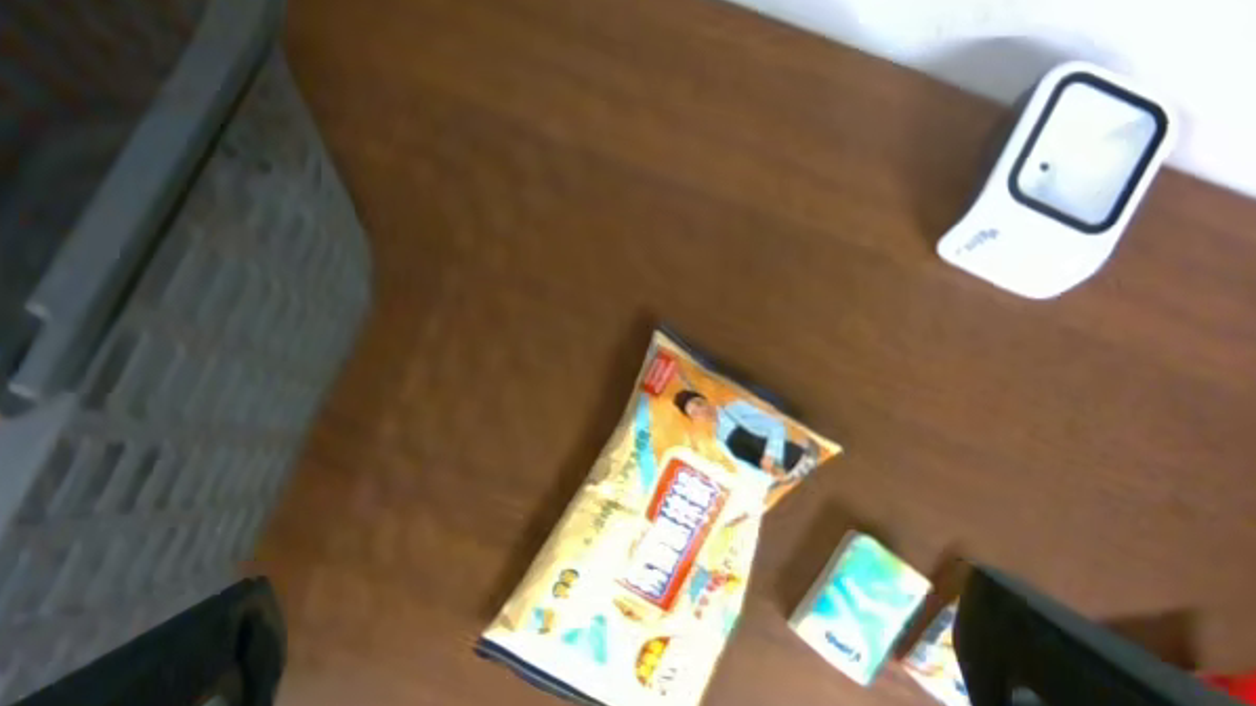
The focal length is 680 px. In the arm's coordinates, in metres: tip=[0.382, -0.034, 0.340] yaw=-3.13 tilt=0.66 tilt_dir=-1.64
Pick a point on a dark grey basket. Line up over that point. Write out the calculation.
Dark grey basket: at (89, 465)
Where the gripper would land: (591, 534)
Offset right in the image ≈ -0.159 m
Offset up in the image ≈ 0.026 m
Image right, in the arm's axes = (cos(yaw), sin(yaw)) = (cos(-3.13), sin(-3.13)) = (-1.000, -0.012)
Image up, in the arm's axes = (-sin(yaw), cos(yaw)) = (0.012, -1.000)
Move = offset right * image right + offset up * image up = -0.159 * (-1.000, -0.012) + 0.026 * (0.012, -1.000) = (0.159, -0.024) m
New position = tip + move = (0.382, -0.034) + (0.159, -0.024) = (0.541, -0.058) m
Distance to move = sqrt(0.159^2 + (-0.024)^2) = 0.161 m
Lined up already (within 0.02 m)? 0.161 >= 0.02, so no
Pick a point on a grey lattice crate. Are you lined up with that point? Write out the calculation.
Grey lattice crate: at (154, 452)
Where the gripper would land: (591, 534)
Offset right in the image ≈ -0.163 m
Offset up in the image ≈ 0.032 m
Image right, in the arm's axes = (cos(yaw), sin(yaw)) = (cos(-3.13), sin(-3.13)) = (-1.000, -0.012)
Image up, in the arm's axes = (-sin(yaw), cos(yaw)) = (0.012, -1.000)
Move = offset right * image right + offset up * image up = -0.163 * (-1.000, -0.012) + 0.032 * (0.012, -1.000) = (0.163, -0.030) m
New position = tip + move = (0.382, -0.034) + (0.163, -0.030) = (0.545, -0.064) m
Distance to move = sqrt(0.163^2 + (-0.030)^2) = 0.166 m
Lined up (within 0.02 m)? 0.166 >= 0.02, so no
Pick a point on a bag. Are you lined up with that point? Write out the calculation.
Bag: at (612, 627)
Where the gripper would land: (591, 534)
Offset right in the image ≈ 0.013 m
Offset up in the image ≈ -0.053 m
Image right, in the arm's axes = (cos(yaw), sin(yaw)) = (cos(-3.13), sin(-3.13)) = (-1.000, -0.012)
Image up, in the arm's axes = (-sin(yaw), cos(yaw)) = (0.012, -1.000)
Move = offset right * image right + offset up * image up = 0.013 * (-1.000, -0.012) + (-0.053) * (0.012, -1.000) = (-0.014, 0.053) m
New position = tip + move = (0.382, -0.034) + (-0.014, 0.053) = (0.368, 0.019) m
Distance to move = sqrt((-0.014)^2 + 0.053^2) = 0.055 m
Lined up (within 0.02 m)? 0.055 >= 0.02, so no
